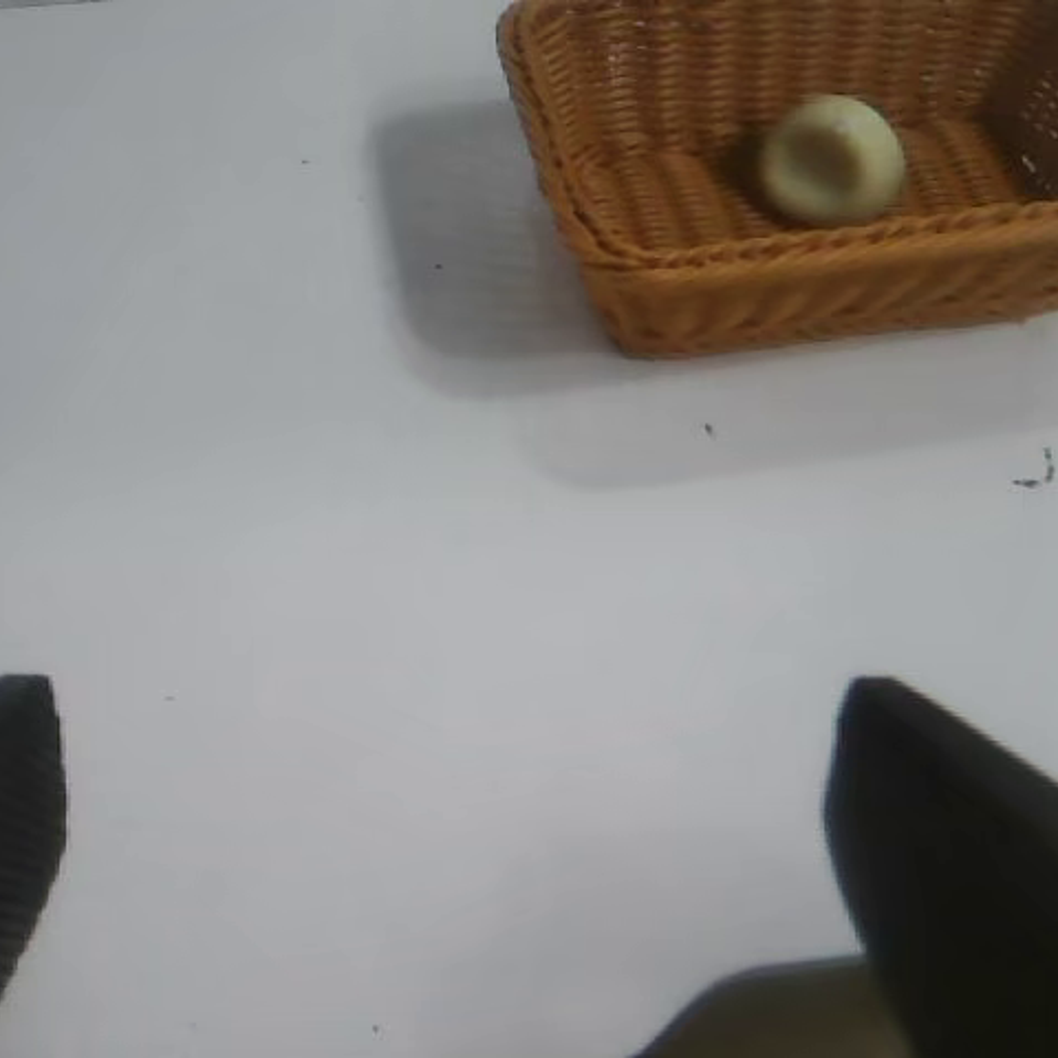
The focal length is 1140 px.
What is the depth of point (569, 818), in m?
0.348
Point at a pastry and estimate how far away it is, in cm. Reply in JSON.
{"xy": [829, 162], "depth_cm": 47.1}
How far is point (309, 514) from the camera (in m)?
0.419
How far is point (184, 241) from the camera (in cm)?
50.8
